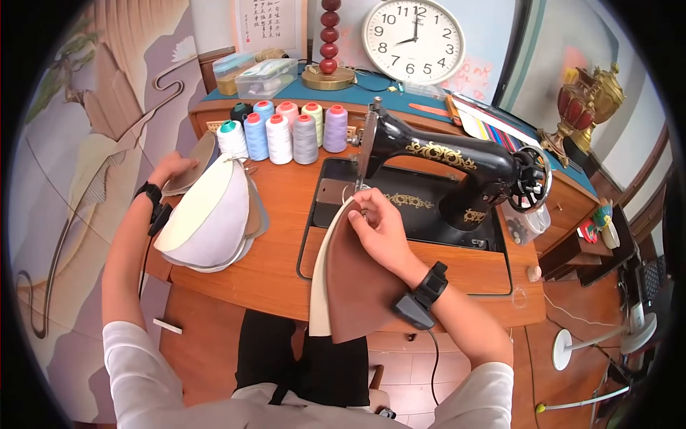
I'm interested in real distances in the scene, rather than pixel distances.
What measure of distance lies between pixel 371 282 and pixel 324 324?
0.303 feet

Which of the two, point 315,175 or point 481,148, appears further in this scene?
point 315,175

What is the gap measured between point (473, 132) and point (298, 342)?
0.670 m

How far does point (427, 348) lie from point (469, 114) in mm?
1131

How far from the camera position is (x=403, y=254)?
0.993ft

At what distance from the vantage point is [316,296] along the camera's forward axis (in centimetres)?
30.9

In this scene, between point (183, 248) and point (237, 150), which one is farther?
point (237, 150)

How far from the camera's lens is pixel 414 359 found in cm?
102.0

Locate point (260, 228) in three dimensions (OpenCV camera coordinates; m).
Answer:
(-0.148, 0.006, 0.361)

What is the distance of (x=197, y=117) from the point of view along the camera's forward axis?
479 millimetres

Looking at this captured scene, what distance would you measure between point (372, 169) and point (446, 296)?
0.228m

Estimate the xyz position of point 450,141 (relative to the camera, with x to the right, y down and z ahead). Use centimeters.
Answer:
(16.0, -12.7, 29.0)

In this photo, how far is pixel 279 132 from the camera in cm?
39.6

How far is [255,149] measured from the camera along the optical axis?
0.433 metres

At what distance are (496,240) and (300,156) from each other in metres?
0.488

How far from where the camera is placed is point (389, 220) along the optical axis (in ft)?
0.996

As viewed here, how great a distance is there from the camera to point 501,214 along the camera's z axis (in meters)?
0.440

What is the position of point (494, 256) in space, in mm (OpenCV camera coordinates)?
(314, 66, 383)

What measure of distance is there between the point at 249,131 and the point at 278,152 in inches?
3.12

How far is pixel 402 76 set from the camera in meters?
0.561
